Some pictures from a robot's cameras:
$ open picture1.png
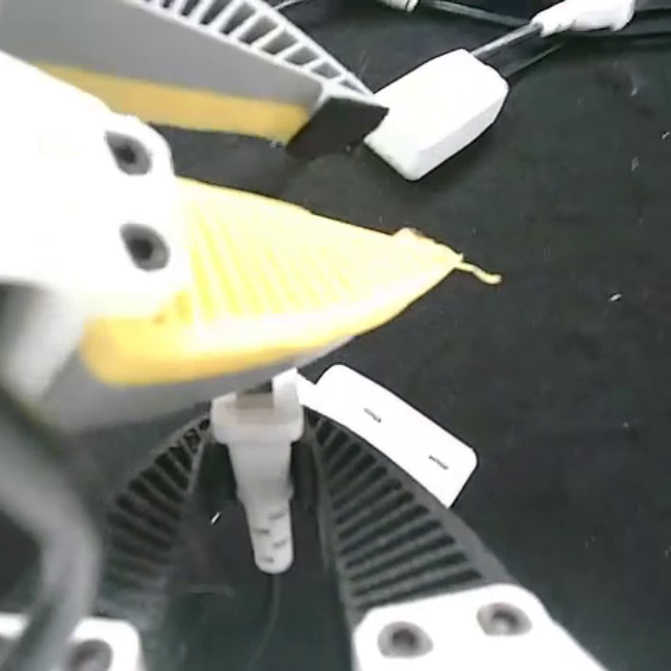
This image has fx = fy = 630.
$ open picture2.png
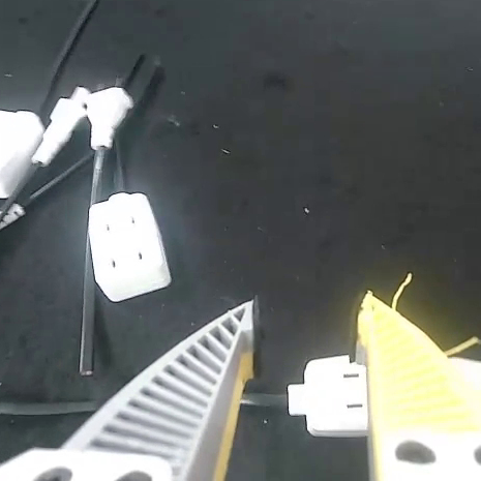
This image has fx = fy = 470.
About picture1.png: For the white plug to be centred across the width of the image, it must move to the left.
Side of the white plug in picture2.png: left.
